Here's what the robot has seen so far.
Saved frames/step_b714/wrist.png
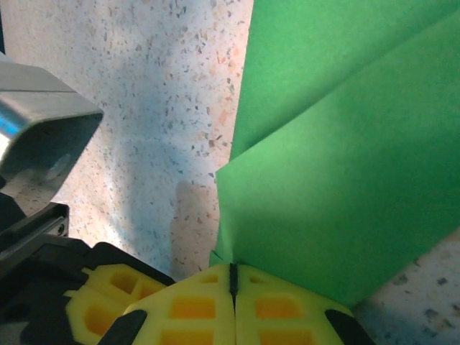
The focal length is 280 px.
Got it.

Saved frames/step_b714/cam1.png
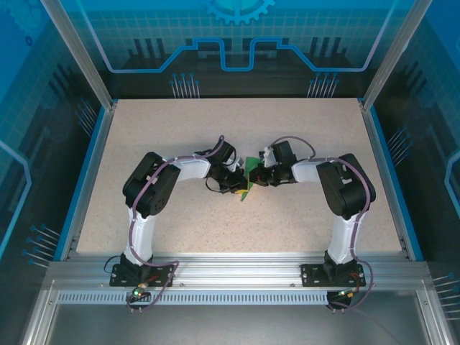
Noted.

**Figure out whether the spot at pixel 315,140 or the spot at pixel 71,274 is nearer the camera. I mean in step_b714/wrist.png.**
The spot at pixel 315,140

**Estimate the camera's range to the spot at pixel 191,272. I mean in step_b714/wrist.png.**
0.125 m

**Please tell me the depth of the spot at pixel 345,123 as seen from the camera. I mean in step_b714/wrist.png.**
0.060 m

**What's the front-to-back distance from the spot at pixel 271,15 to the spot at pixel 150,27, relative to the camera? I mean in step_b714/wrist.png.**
0.053 m

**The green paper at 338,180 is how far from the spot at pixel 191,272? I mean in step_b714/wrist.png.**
0.086 m

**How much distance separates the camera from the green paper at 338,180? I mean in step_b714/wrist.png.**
0.062 m

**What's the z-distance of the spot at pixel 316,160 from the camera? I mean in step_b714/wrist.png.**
0.065 m

